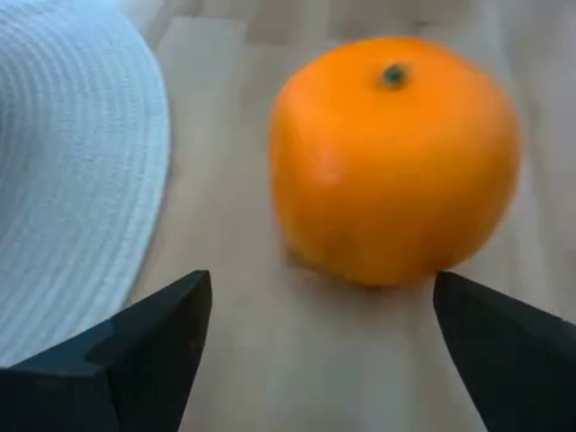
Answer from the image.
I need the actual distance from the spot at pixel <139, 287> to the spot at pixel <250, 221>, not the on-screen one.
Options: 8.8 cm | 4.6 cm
4.6 cm
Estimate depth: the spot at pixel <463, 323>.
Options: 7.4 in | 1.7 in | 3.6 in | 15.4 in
3.6 in
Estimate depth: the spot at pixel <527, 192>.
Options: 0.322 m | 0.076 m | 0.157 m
0.157 m
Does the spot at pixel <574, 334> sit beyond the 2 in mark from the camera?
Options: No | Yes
Yes
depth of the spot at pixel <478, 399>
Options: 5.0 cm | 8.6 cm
8.6 cm
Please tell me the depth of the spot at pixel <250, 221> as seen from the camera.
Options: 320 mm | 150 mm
150 mm
